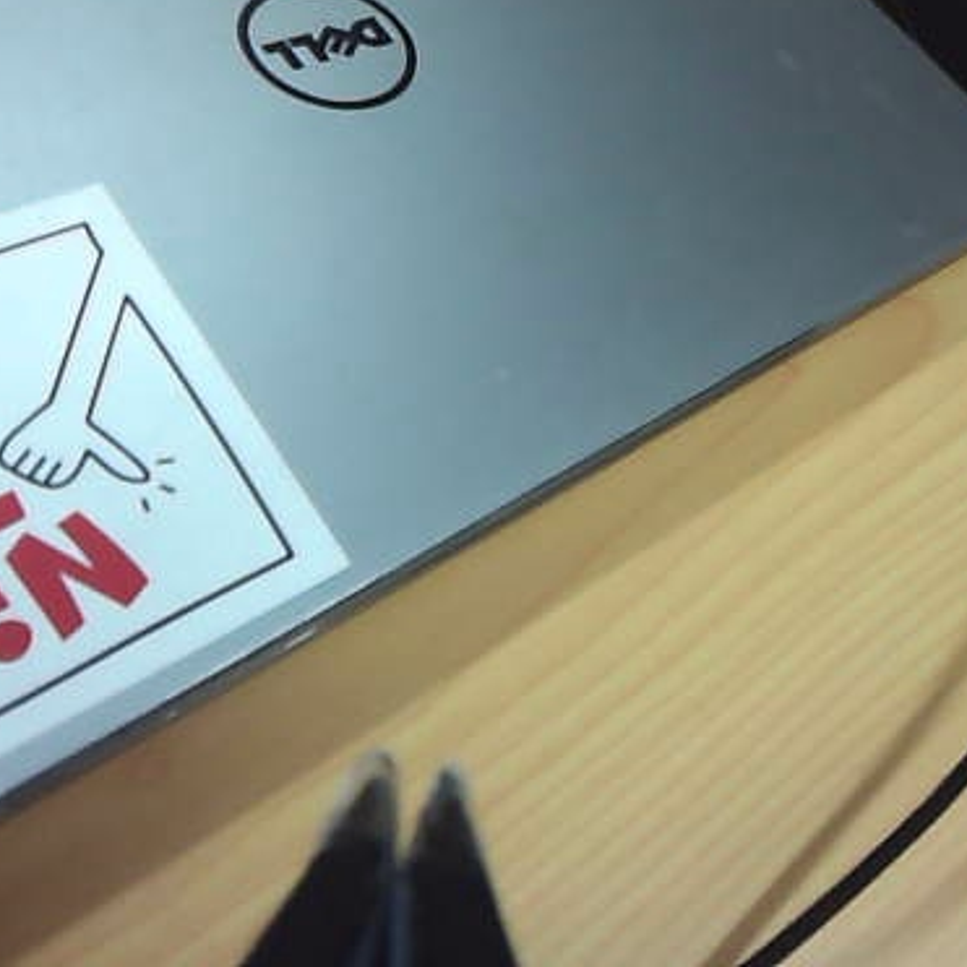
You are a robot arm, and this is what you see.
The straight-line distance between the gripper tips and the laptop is 18 cm.
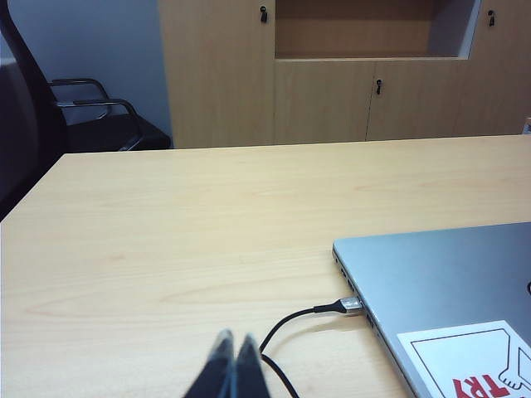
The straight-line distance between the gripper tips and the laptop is 28 cm.
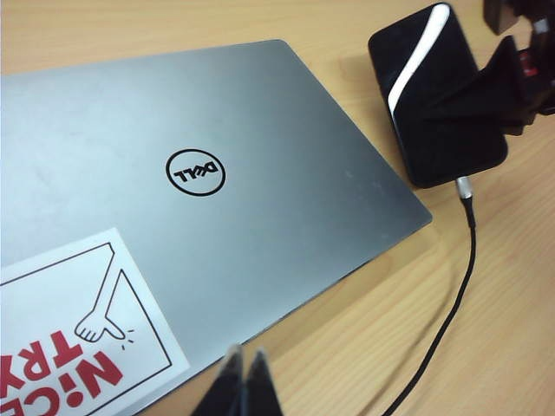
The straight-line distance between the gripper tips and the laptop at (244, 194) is 19 cm.
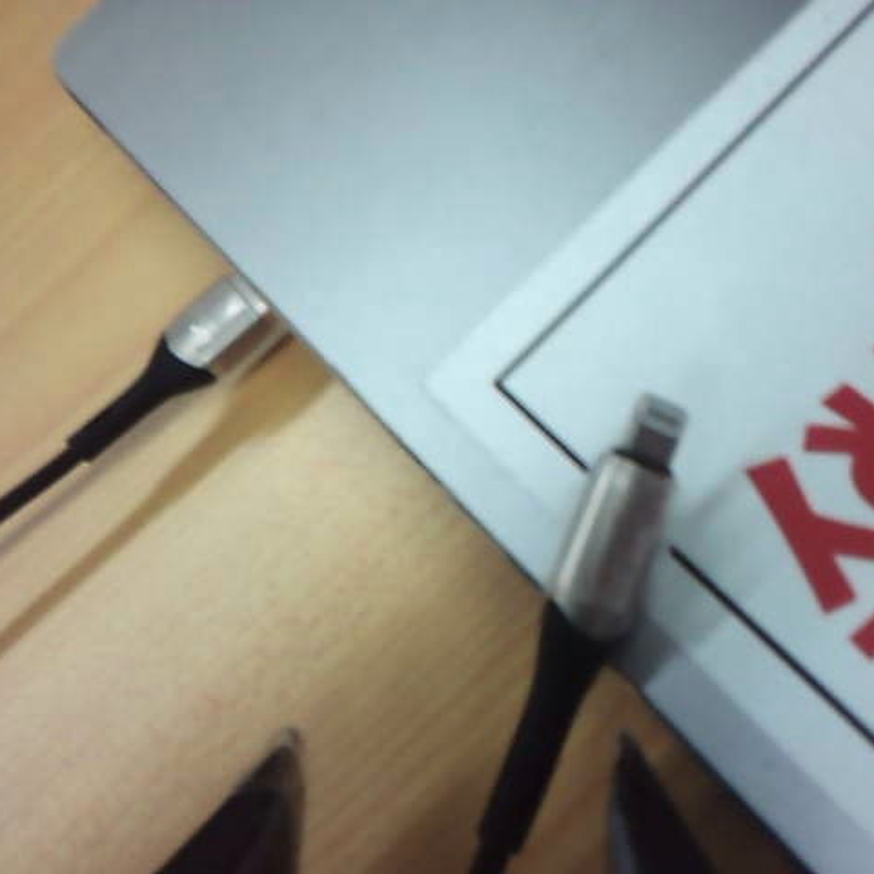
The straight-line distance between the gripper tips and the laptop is 9 cm.
